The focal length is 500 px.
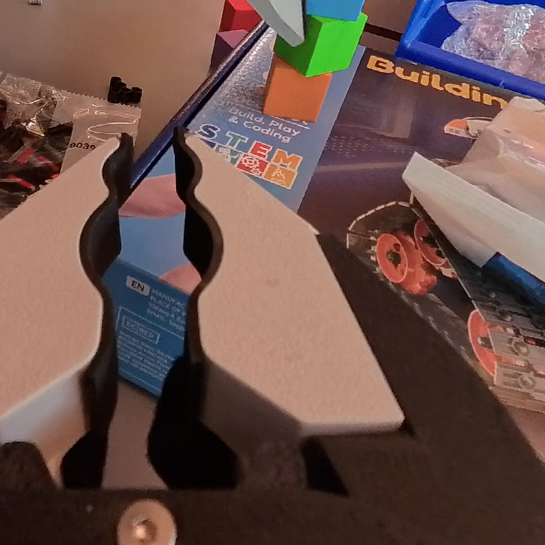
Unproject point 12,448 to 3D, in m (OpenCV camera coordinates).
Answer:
(-0.031, 0.021, 0.058)

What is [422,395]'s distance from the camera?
0.077 meters

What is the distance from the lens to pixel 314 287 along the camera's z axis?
89 millimetres

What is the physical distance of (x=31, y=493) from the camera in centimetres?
5.2

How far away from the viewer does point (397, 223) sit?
20.8cm

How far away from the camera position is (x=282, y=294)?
8.6 centimetres

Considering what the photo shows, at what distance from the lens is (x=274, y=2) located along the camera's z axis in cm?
18.2

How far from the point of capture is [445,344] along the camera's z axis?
0.278 feet

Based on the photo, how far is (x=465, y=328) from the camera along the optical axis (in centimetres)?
18.4

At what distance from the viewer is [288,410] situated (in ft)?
0.233
